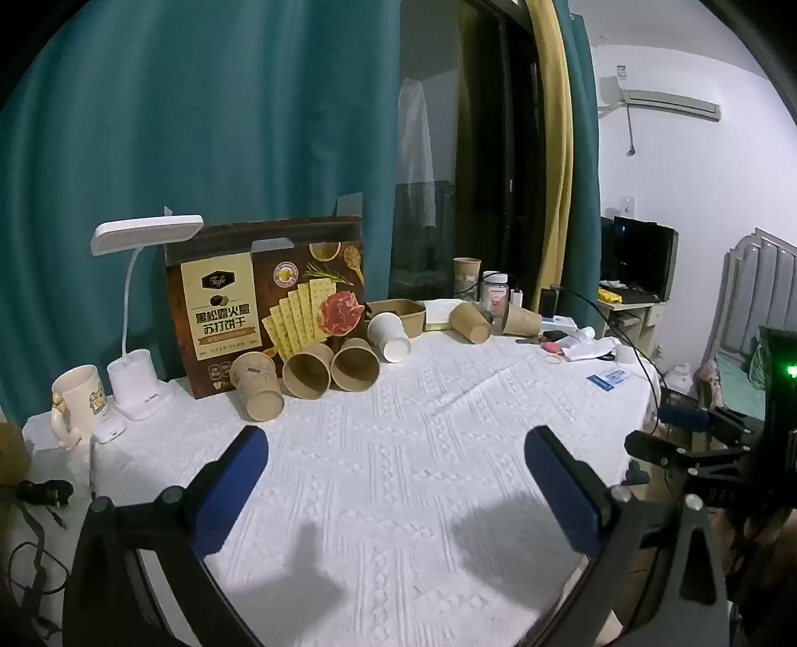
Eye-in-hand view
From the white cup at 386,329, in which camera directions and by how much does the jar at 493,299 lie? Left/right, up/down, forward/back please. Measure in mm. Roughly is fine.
right by 276 millimeters / up by 85 millimeters / forward by 202 millimeters
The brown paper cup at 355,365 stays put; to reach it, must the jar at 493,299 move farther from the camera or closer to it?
closer
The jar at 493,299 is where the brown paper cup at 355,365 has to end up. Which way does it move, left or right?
right
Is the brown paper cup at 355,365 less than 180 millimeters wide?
yes
